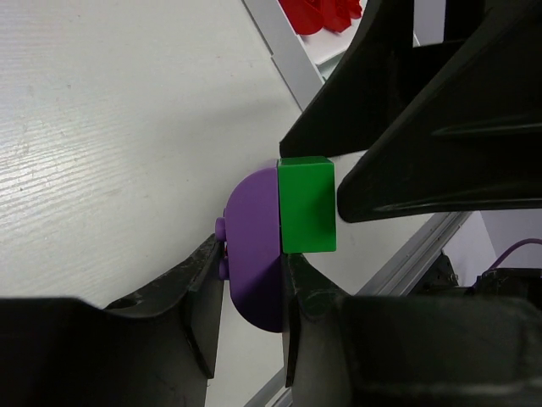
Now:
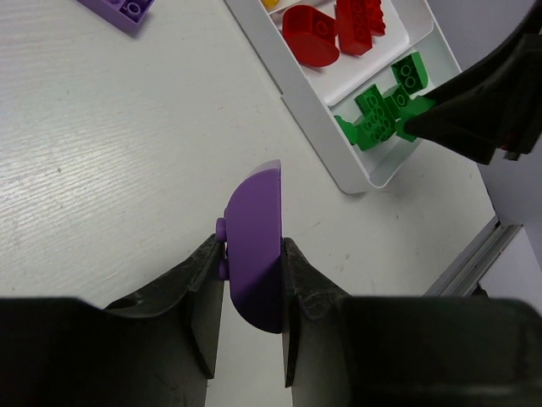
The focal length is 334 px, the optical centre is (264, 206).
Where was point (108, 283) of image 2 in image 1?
[112, 199]
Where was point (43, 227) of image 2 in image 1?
[51, 136]
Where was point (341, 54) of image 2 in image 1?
[323, 29]
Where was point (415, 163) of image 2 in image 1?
hidden
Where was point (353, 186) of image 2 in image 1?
hidden
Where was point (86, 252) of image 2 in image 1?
[92, 166]
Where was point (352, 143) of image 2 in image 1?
hidden
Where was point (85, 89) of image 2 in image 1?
[94, 17]
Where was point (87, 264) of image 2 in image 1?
[92, 178]
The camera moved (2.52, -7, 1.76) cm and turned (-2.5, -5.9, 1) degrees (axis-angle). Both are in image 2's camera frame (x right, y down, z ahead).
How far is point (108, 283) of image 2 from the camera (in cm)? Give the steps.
Match in image 1: (112, 199)
Lens distortion: small
Corrected for the turn = (112, 199) rotated by (2.5, 5.9, -1) degrees = (151, 187)
Shift in y = 187 - 283 = -96 px
Pixels from centre = 187 - 206 = -19 px
Depth = (focal length * move down - pixels from centre * move ahead) / shift = (334 * (-7) - (-19) * 1.76) / (-96) = (-2338 - (-33.44)) / (-96) = -2304.56 / (-96) = 24.0 cm
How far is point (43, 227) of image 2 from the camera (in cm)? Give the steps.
Match in image 1: (51, 136)
Lens distortion: small
Corrected for the turn = (51, 136) rotated by (2.5, 5.9, -1) degrees = (94, 128)
Shift in y = 128 - 227 = -99 px
Pixels from centre = 128 - 206 = -78 px
Depth = (focal length * move down - pixels from centre * move ahead) / shift = (334 * (-7) - (-78) * 1.76) / (-99) = (-2338 - (-137.28)) / (-99) = -2200.72 / (-99) = 22.2 cm
